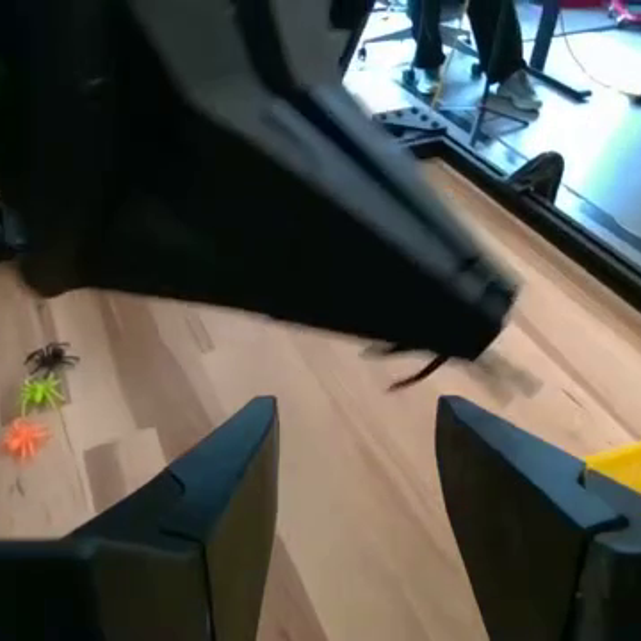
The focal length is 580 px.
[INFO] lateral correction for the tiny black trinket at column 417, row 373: Right.
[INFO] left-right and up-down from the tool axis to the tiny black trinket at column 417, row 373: Right: 5.8 centimeters and down: 11.4 centimeters.
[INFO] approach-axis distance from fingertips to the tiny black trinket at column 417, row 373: 25.7 centimeters.
